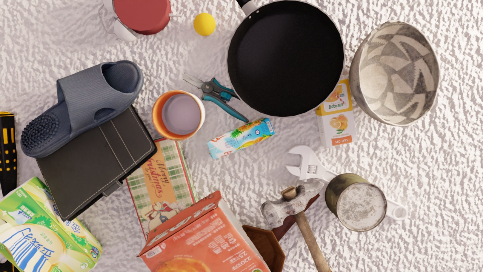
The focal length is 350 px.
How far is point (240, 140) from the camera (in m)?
0.629
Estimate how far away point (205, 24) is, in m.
0.605
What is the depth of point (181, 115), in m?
0.568
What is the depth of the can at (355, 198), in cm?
63.3
